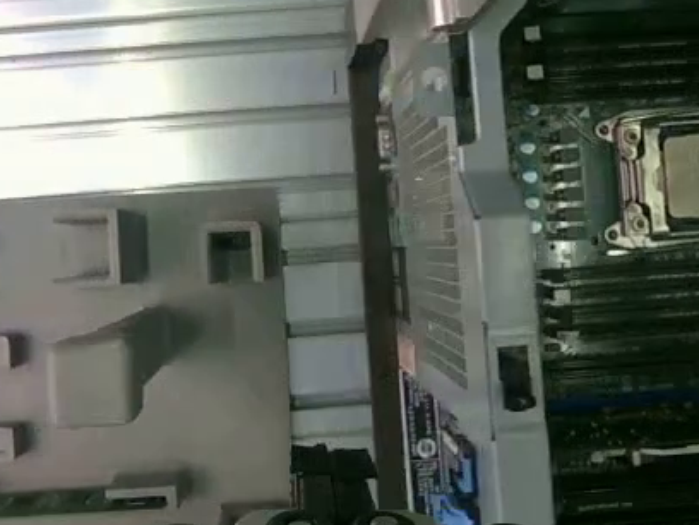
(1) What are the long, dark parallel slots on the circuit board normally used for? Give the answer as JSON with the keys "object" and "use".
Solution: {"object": "memory slots", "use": "holding RAM modules and connecting them to the circuit board"}
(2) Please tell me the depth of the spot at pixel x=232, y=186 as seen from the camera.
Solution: ~36.9 centimetres
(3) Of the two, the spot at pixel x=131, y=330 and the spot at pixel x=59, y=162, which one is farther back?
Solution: the spot at pixel x=59, y=162
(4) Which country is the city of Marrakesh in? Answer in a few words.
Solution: Morocco
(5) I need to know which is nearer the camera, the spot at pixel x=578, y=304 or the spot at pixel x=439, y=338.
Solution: the spot at pixel x=439, y=338
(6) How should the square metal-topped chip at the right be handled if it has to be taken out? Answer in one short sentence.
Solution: Release its metal retention frame first, then lift the chip straight up by its edges without touching the contacts underneath.
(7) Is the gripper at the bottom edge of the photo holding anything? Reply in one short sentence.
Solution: No, the gripper doesn't appear to be holding anything.
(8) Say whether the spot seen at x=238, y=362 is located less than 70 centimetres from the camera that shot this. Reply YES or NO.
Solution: YES
